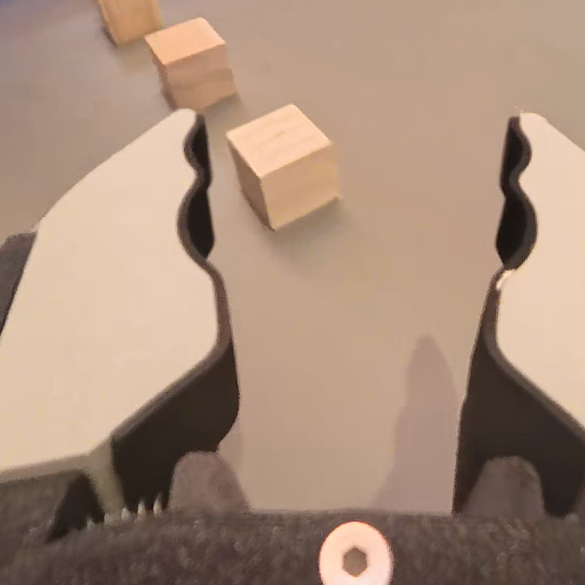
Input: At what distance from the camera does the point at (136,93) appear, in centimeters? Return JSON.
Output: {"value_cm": 38.1}
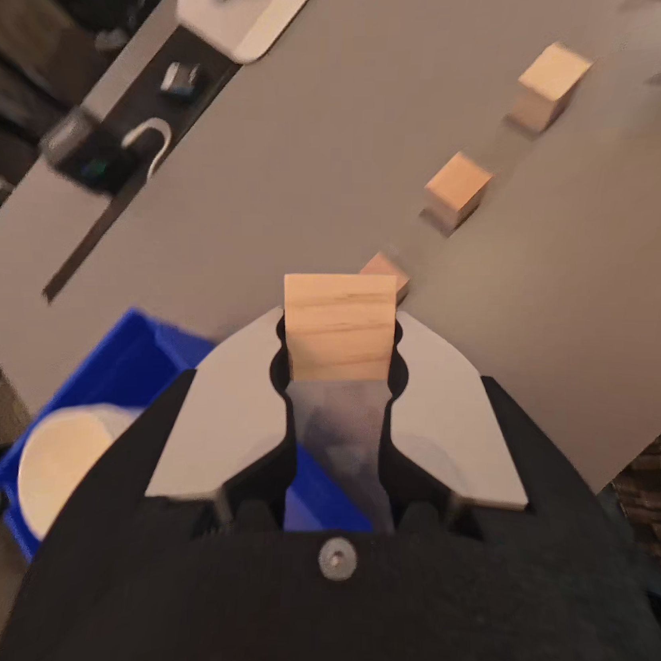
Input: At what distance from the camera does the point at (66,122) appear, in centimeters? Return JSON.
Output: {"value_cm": 38.4}
